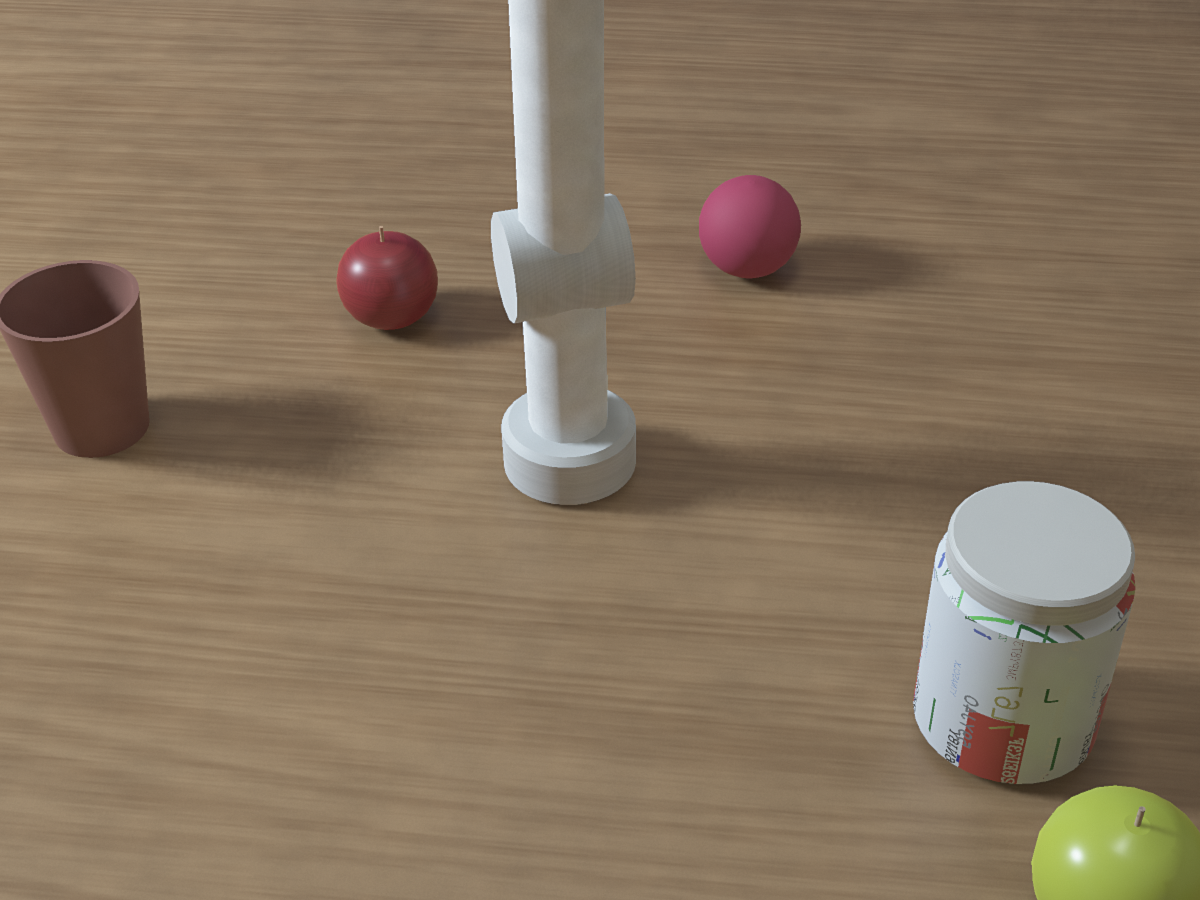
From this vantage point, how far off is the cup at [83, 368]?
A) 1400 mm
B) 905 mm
B) 905 mm
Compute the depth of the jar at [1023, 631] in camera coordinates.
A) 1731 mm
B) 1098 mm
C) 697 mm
C) 697 mm
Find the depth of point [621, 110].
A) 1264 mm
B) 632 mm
A) 1264 mm
